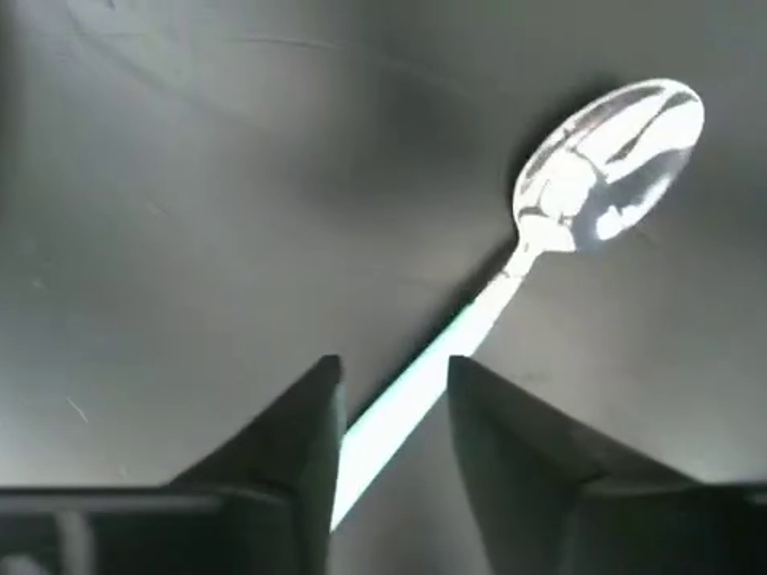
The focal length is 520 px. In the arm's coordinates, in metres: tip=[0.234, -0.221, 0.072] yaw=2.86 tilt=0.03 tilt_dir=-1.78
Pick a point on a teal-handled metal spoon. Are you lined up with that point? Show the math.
Teal-handled metal spoon: pixel (608, 162)
Where the gripper would land: (380, 273)
Error right in the image ≈ 0.073 m
Error up in the image ≈ 0.040 m
Image right, in the arm's axes = (cos(yaw), sin(yaw)) = (cos(2.86), sin(2.86)) = (-0.961, 0.278)
Image up, in the arm's axes = (-sin(yaw), cos(yaw)) = (-0.278, -0.961)
Move = error right · image right + error up · image up = 0.073 · (-0.961, 0.278) + 0.040 · (-0.278, -0.961) = (-0.081, -0.018) m
Goal = tip + move = (0.234, -0.221) + (-0.081, -0.018) = (0.153, -0.239) m
Length of the move = √((-0.081)² + (-0.018)²) = 0.083 m
Lined up (within 0.02 m)? 0.083 ≥ 0.02, so no
